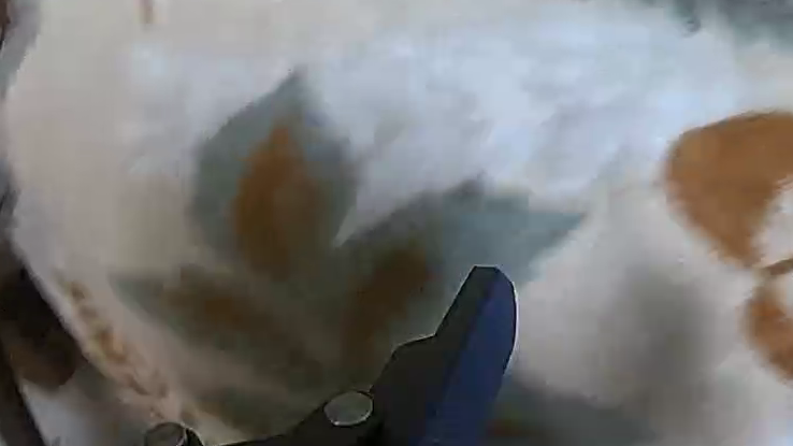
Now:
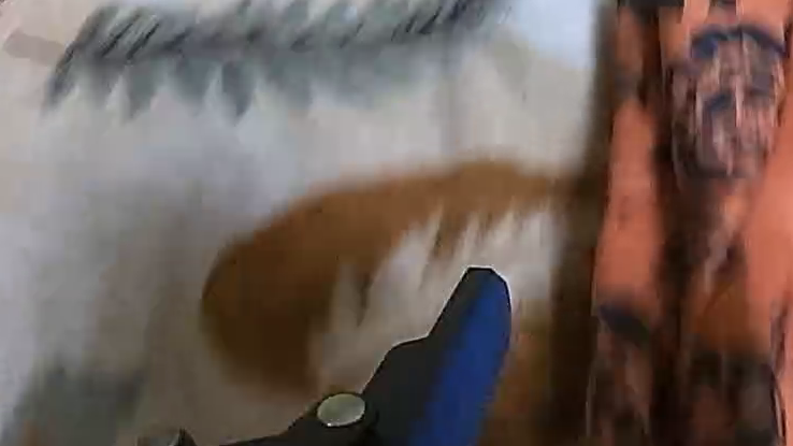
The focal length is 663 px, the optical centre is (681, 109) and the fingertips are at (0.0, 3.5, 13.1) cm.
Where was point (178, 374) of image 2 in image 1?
[627, 222]
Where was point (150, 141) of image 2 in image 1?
[603, 24]
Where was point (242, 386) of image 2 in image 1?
[695, 246]
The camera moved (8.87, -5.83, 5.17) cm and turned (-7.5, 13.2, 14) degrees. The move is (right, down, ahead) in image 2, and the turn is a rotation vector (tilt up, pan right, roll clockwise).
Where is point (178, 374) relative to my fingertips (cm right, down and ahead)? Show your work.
Same point in image 1: (627, 222)
Lens distortion: too large to triangulate
Depth by eye ≈ 13.7 cm
Right of the camera ≈ -14.3 cm
Down from the camera ≈ 7.6 cm
Offset = (right, down, depth) − fingertips = (-14.3, 7.6, 13.7) − (0.0, 3.5, 13.1) = (-14.3, 4.1, 0.6) cm
Between the fingers? no
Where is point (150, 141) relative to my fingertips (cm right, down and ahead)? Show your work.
Same point in image 1: (603, 24)
Lens distortion: too large to triangulate
Depth by eye ≈ 17.3 cm
Right of the camera ≈ -18.2 cm
Down from the camera ≈ 1.1 cm
Offset = (right, down, depth) − fingertips = (-18.2, 1.1, 17.3) − (0.0, 3.5, 13.1) = (-18.2, -2.4, 4.2) cm
Between the fingers? no
